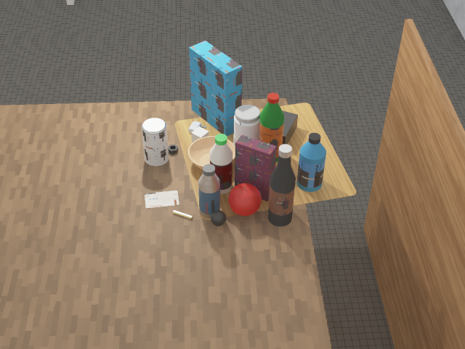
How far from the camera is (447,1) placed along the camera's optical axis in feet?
12.32

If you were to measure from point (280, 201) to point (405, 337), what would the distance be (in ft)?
2.28

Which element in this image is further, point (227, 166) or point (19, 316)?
point (227, 166)

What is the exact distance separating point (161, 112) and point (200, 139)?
0.704 ft

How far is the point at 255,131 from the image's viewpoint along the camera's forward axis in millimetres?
1869

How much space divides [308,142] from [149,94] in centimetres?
154.7

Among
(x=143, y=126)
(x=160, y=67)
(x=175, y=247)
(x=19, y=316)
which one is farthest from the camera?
(x=160, y=67)

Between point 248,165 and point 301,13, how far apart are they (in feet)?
7.08

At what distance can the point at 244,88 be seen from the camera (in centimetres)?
320.6

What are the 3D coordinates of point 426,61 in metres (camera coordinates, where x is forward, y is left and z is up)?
(1.817, -0.508, 0.295)

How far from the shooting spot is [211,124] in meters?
2.02

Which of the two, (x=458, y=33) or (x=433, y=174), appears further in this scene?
(x=458, y=33)

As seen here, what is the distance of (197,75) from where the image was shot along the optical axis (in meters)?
1.96

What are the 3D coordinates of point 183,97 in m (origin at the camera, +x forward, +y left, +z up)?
(3.153, 0.222, 0.351)

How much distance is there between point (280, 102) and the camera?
83.04 inches

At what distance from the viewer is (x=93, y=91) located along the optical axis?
3.18m

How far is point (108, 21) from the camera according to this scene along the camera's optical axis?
3.63 meters
